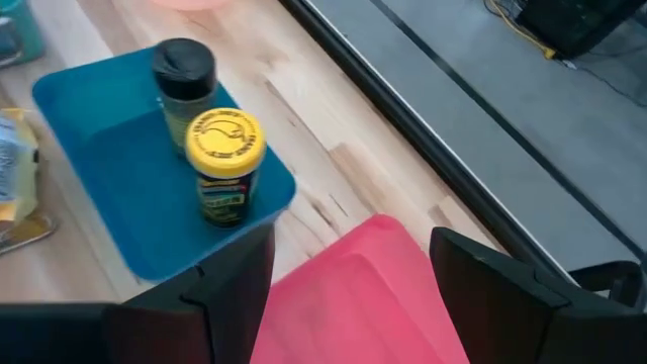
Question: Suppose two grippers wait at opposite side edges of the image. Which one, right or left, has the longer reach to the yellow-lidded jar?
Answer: Right

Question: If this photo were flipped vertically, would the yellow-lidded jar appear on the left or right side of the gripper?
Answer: Left

